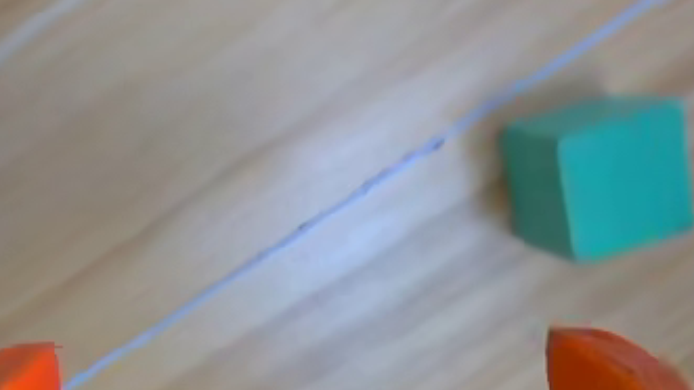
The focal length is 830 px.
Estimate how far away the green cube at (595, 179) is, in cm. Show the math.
Physical size ≈ 5.4 cm
Edge pixels: (508, 195), (688, 163)
Size in the image = √((688 − 508)² + (195 − 163)²) = 183 px
Distance = focal length × physical size ÷ size in the image = 830 × 5.4 ÷ 183 = 24.5 cm
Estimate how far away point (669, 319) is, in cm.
30.4
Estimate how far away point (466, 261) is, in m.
0.286
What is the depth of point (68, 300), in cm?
27.0
